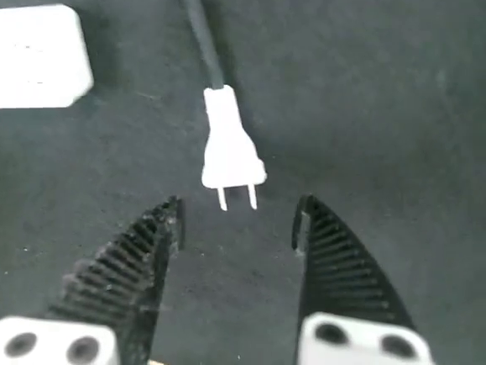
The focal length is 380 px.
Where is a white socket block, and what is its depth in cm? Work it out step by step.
Location: (17, 55)
Endpoints: (21, 7), (21, 108)
Apparent span = 108 - 7 = 101 px
Actual span ≈ 3.3 cm
Distance = focal length × actual span / apparent span = 380 × 3.3 / 101 = 12.4 cm
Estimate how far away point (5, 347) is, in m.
0.07
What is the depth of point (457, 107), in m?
0.14
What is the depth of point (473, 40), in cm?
12.8
